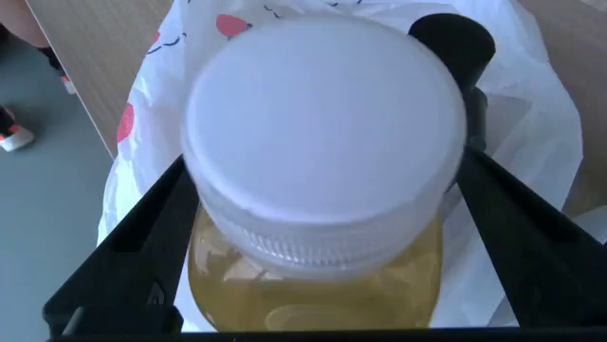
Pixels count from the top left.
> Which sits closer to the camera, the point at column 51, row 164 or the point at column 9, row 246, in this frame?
The point at column 9, row 246.
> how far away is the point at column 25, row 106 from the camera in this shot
1190 mm.
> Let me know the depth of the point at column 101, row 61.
316 mm.
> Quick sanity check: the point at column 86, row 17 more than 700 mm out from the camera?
Nope.
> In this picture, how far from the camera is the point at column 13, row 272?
863 mm.
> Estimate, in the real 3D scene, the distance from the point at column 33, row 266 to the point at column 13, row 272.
50 mm.
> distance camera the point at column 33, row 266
873 mm.
